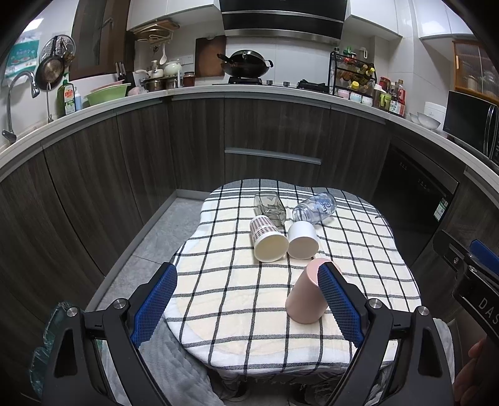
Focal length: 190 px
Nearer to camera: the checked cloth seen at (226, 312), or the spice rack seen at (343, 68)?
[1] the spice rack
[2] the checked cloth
[2]
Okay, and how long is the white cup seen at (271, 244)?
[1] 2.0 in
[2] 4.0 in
[2]
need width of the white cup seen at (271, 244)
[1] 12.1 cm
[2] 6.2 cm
[2]
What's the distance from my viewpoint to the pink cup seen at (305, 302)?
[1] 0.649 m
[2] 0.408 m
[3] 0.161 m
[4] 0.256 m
[4]
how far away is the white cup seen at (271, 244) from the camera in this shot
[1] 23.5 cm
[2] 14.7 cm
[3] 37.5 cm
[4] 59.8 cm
[3]
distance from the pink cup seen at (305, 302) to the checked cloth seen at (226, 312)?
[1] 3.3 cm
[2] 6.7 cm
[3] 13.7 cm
[3]
